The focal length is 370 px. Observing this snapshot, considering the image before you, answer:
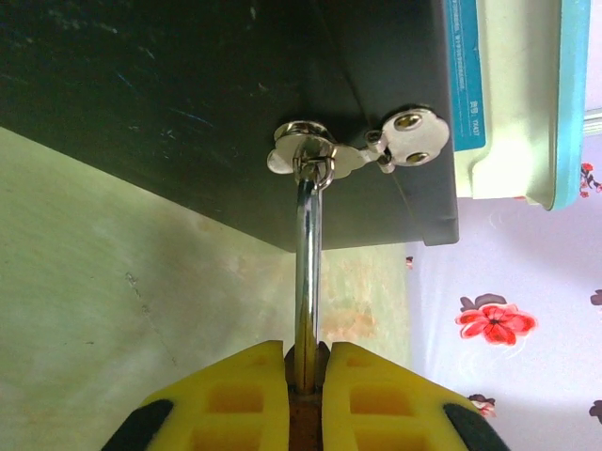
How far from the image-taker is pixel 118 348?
0.095m

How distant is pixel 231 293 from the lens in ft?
0.479

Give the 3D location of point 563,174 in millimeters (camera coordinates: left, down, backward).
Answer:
(-211, -41, -294)

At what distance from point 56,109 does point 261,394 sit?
6.8cm

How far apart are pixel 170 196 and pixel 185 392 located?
0.216ft

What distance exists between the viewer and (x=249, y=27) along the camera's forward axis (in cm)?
5.2

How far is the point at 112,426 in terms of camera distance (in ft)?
0.299

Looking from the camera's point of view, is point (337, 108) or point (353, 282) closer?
point (337, 108)

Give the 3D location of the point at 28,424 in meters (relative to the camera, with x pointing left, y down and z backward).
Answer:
(0.055, 0.040, -0.074)

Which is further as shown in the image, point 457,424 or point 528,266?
point 528,266

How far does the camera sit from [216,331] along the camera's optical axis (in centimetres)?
13.5

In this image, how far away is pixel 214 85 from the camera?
0.064 meters

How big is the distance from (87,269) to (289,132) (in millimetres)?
60

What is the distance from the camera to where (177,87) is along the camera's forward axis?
6.5cm

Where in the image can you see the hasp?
(315, 155)

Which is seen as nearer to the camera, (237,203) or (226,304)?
(237,203)

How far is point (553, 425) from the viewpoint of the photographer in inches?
21.18

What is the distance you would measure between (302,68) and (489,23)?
0.924 feet
